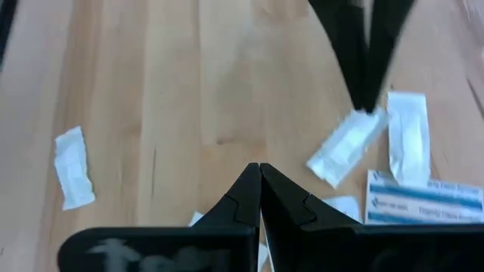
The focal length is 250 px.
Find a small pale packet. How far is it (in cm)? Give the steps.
Location: (336, 158)
Endpoints: (319, 177), (379, 108)
Size in pixels = sqrt((379 - 319)^2 + (177 - 108)^2) = 91 px
Real size ≈ 6.0 cm
Depth = focal length * real size / size in pixels = 250 * 6.0 / 91 = 16.5 cm
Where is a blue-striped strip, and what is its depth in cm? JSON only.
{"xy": [395, 191], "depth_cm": 14.1}
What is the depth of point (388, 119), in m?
0.154
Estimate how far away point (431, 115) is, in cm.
15.1
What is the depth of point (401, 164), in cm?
14.5
